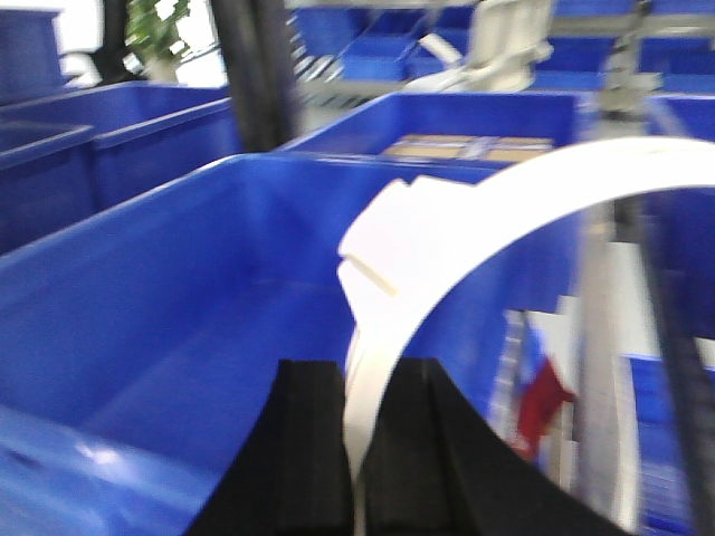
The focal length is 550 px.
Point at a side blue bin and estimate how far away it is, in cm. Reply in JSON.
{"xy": [562, 117], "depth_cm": 92.3}
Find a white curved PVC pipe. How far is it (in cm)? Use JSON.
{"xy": [426, 233], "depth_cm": 10.7}
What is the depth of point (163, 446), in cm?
43.9
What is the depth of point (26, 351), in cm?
39.5
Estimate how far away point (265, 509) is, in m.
0.074
